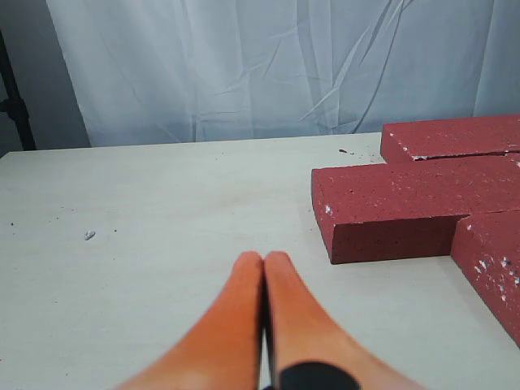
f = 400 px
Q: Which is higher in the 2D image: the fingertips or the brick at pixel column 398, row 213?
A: The brick at pixel column 398, row 213
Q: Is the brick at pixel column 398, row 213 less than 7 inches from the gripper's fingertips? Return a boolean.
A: False
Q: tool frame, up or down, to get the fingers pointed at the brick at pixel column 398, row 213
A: Down
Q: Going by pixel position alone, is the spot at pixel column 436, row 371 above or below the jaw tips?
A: Below
